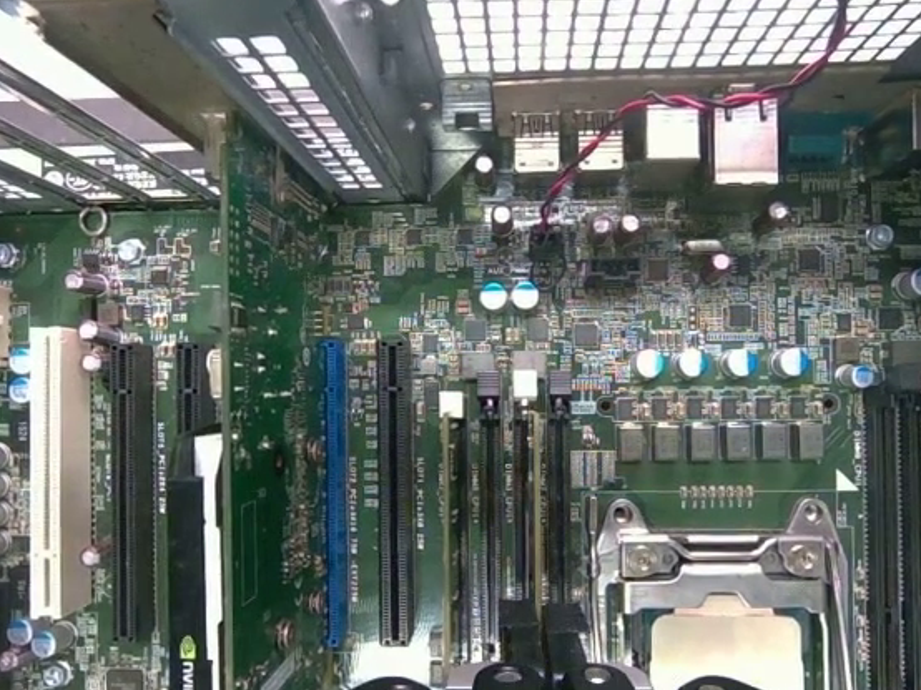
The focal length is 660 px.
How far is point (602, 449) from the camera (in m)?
0.198
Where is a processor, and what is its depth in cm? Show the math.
Position in the image: (725, 650)
Opposite edges: (653, 645), (802, 650)
Apparent size = sqrt((802 - 653)^2 + (650 - 645)^2) = 149 px
Real size: about 4.3 cm
Distance = focal length * real size / apparent size = 660 * 4.3 / 149 = 19.0 cm
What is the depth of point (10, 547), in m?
0.203
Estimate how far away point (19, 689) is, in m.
0.205
